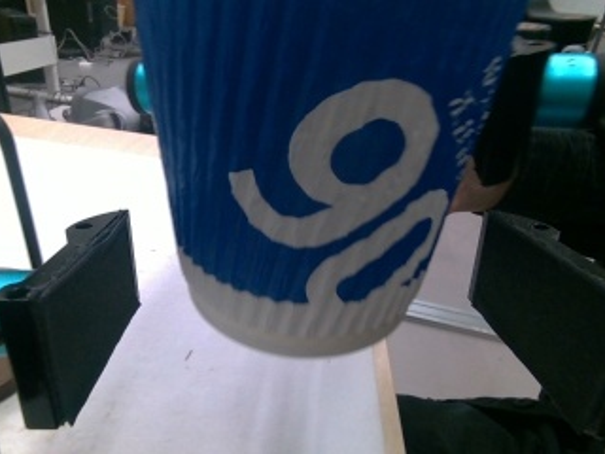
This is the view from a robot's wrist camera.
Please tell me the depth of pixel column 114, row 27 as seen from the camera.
In this image, the depth of pixel column 114, row 27 is roughly 135.9 inches.
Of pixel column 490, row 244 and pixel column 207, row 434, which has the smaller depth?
Looking at pixel column 490, row 244 and pixel column 207, row 434, the camera sits closer to pixel column 490, row 244.
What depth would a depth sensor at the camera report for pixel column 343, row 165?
In camera coordinates, pixel column 343, row 165 has a depth of 2.8 inches.
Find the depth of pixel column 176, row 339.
Relative to the camera, pixel column 176, row 339 sits at a depth of 9.8 inches.
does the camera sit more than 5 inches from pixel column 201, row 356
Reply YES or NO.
YES.
